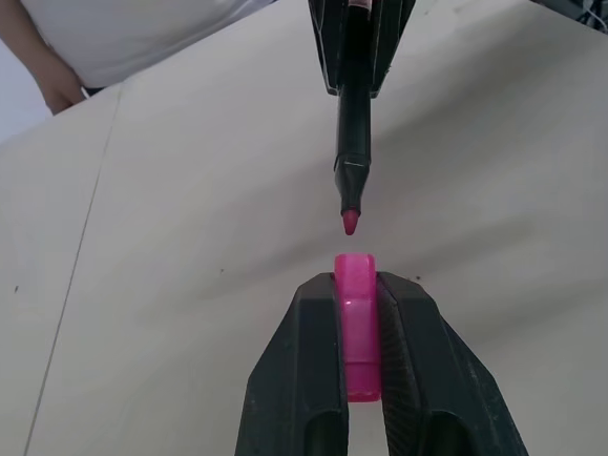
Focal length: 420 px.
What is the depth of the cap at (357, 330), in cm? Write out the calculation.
Actual span ≈ 3.2 cm
Opposite edges: (353, 253), (362, 402)
Span in the image = √((362 − 353)² + (402 − 253)²) = 149 px
Depth = focal length × actual span / span in the image = 420 × 3.2 / 149 = 9.0 cm
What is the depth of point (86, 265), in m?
0.297
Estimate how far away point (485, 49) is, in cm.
29.3
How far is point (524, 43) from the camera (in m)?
0.282
